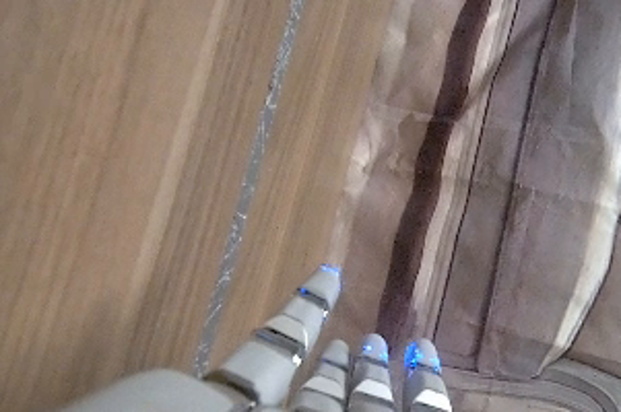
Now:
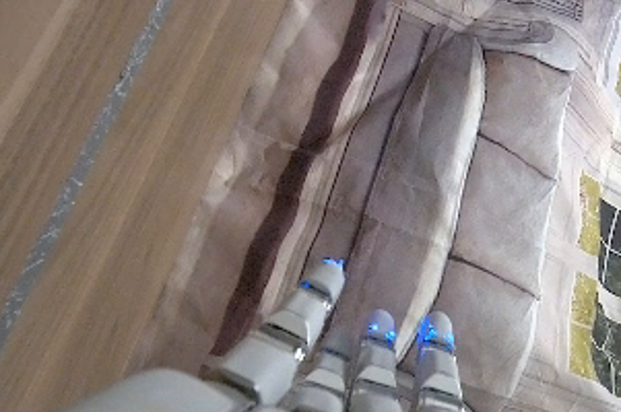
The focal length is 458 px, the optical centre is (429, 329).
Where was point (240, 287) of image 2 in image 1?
[390, 282]
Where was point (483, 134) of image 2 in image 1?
out of view
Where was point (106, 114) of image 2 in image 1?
[260, 133]
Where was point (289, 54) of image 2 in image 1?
[415, 8]
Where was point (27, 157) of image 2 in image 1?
[197, 206]
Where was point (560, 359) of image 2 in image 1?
out of view
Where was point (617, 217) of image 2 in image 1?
out of view
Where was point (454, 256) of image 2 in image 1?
out of view
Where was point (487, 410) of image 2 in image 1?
out of view
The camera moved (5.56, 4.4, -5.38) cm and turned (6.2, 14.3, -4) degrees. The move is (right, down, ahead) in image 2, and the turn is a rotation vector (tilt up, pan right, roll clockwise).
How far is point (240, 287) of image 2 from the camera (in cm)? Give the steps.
Match in image 1: (390, 282)
Lens distortion: small
Without the rotation = (390, 282) rotated by (-6.2, -14.3, 4) degrees = (272, 324)
Shift in y = 324 − 287 = 37 px
Pixels from centre = 324 − 329 = -5 px
Depth = (focal length × move down − pixels from centre × move ahead) ÷ shift = (458 × 4.4 − (-5) × (-5.38)) ÷ 37 = (2015.2 − 26.9) ÷ 37 = 1988.3 ÷ 37 = 53.7 cm
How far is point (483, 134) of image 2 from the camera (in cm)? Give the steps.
Match in image 1: out of view, so can't triangulate
Estimated depth ≈ 65.5 cm
